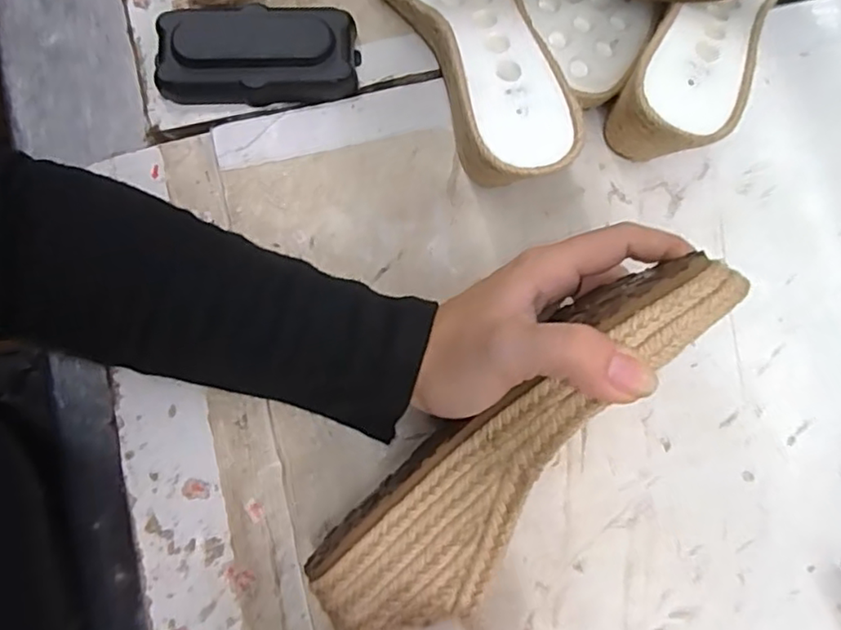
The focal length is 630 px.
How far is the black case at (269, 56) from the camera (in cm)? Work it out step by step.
Endpoints: (156, 52), (360, 60)
True size ≈ 11.2 cm
Apparent size = √((360 − 156)² + (60 − 52)²) = 204 px
Distance from the camera = focal length × true size / apparent size = 630 × 11.2 / 204 = 34.6 cm
